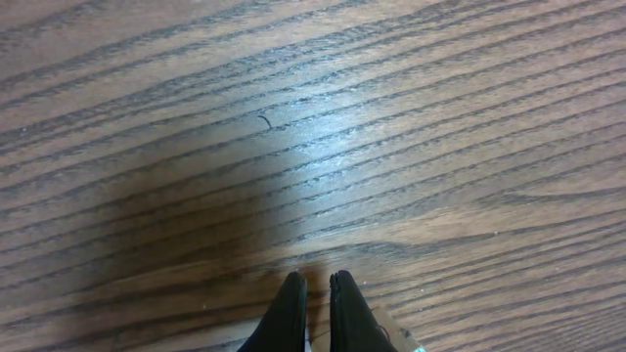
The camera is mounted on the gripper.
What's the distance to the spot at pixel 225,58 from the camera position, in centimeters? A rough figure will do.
~11 cm

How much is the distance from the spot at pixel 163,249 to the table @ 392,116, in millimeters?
~93 mm

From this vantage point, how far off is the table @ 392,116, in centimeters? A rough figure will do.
~12 cm

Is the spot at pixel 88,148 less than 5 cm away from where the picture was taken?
nope

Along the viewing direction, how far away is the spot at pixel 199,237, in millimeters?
~105 mm

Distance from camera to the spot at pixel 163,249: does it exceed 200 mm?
nope

